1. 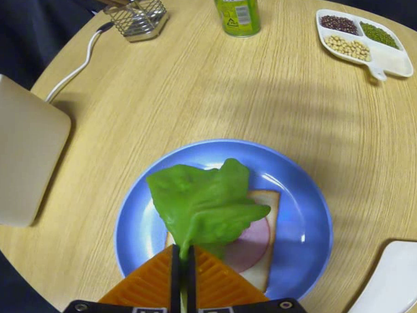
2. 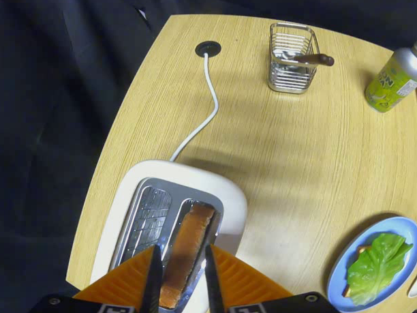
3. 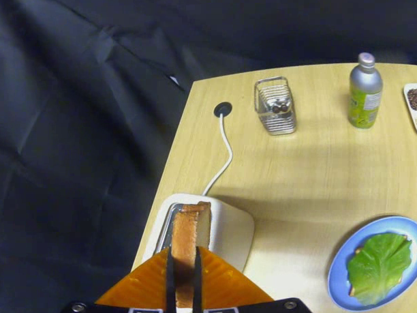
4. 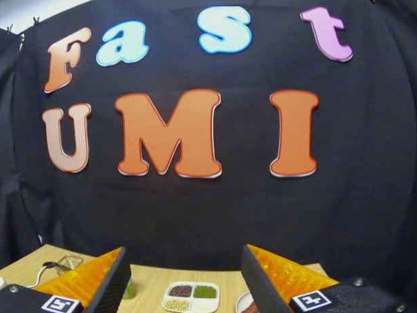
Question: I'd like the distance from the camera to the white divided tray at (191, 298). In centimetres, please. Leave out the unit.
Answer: 50.0

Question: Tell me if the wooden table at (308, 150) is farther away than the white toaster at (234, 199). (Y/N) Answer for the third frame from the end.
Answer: Y

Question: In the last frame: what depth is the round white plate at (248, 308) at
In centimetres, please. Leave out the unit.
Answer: 43.6

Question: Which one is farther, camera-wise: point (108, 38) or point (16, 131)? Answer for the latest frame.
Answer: point (16, 131)

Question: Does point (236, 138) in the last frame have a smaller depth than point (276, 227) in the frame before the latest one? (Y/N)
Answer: N

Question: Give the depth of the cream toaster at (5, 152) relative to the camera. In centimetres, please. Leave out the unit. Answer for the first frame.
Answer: 19.6

